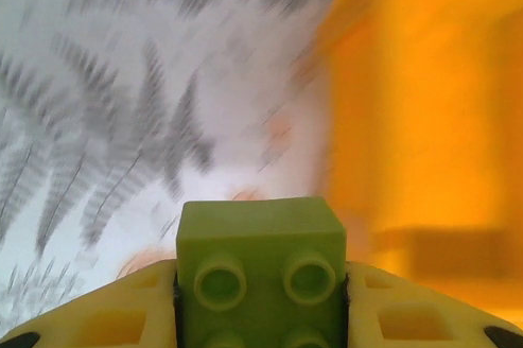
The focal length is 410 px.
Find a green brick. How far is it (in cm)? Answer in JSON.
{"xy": [262, 264], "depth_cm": 7.6}
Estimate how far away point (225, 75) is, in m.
0.210
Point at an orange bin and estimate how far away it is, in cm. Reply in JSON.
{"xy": [455, 41], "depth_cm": 22.9}
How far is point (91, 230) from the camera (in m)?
0.192
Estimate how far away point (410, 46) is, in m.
0.225
